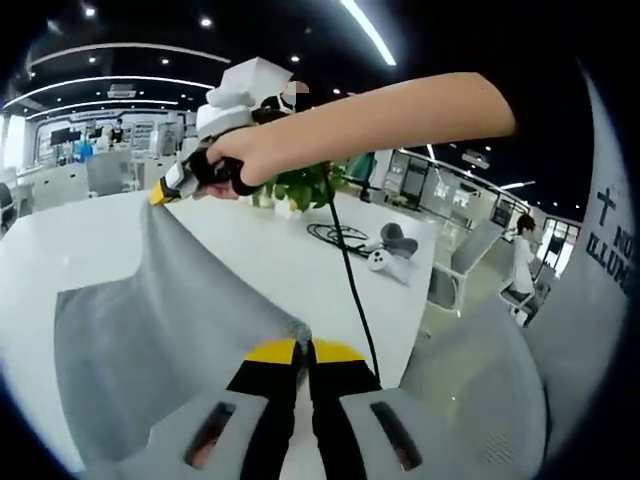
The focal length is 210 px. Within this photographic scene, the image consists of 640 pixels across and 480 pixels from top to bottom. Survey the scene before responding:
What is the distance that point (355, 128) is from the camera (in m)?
0.149

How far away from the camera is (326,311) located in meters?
0.374

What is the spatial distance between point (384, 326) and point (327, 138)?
34.0cm

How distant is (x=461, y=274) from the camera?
0.964 metres

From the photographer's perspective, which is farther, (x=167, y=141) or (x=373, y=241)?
(x=167, y=141)

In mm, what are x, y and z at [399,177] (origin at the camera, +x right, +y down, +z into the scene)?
(2690, -2074, 6053)

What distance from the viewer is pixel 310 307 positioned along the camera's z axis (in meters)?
0.374

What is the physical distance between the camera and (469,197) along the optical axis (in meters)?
5.011

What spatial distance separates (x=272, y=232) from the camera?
0.655 meters

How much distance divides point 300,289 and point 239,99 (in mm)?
348

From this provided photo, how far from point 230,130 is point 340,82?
14.290 ft

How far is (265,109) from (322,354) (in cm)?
26.6

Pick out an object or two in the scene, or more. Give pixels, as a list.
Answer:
- white table (60, 240)

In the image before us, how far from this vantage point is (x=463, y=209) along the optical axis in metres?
5.149

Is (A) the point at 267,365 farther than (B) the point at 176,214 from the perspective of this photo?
No

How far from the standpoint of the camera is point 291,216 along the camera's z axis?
817 mm

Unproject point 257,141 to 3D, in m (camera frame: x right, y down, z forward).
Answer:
(-0.054, -0.098, 0.183)

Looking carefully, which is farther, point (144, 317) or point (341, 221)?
point (341, 221)
